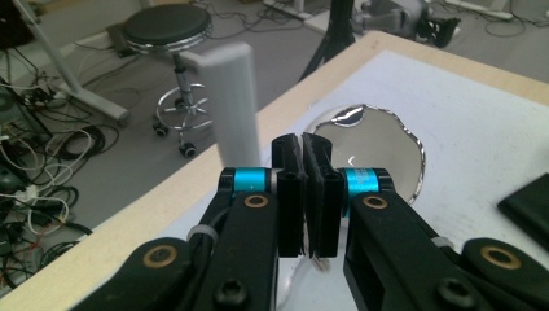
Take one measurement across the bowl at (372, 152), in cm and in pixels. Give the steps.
True span: about 12.2 cm
Edges: (317, 118), (423, 168)
Span in the image = sqrt((423 - 317)^2 + (168 - 118)^2) = 117 px
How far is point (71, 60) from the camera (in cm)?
182.7
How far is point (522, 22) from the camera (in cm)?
197.6
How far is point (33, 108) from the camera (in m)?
1.472
